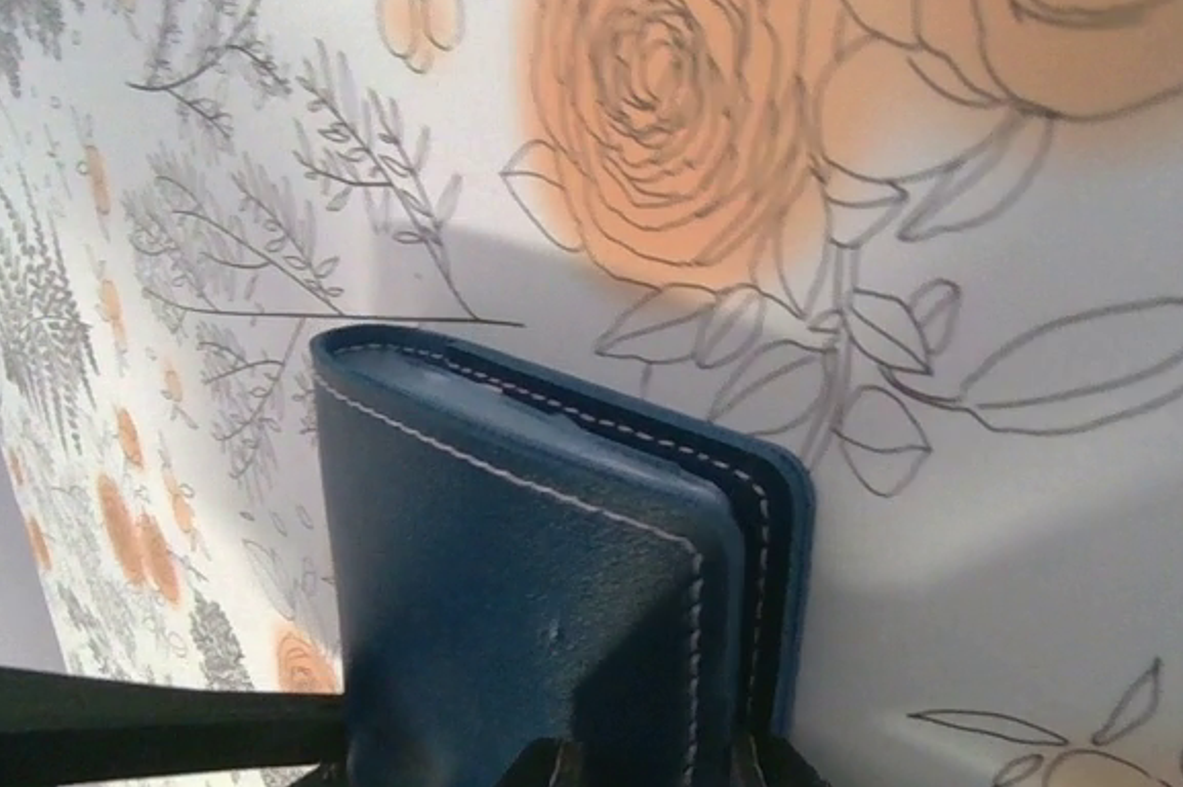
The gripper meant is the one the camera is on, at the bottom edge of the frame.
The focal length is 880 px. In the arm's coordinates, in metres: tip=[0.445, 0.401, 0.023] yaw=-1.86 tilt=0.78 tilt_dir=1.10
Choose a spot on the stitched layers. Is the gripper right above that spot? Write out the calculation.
Stitched layers: at (538, 566)
Going straight down, the gripper lands at: (669, 783)
Error right in the image ≈ -0.014 m
Error up in the image ≈ 0.023 m
Image right, in the arm's axes = (cos(yaw), sin(yaw)) = (cos(-1.86), sin(-1.86)) = (-0.285, -0.958)
Image up, in the arm's axes = (-sin(yaw), cos(yaw)) = (0.958, -0.285)
Move = error right · image right + error up · image up = -0.014 · (-0.285, -0.958) + 0.023 · (0.958, -0.285) = (0.026, 0.007) m
Target = tip + move = (0.445, 0.401) + (0.026, 0.007) = (0.471, 0.408) m
Length of the move = √(0.026² + 0.007²) = 0.027 m
Lined up (within 0.02 m)? 0.027 ≥ 0.02, so no
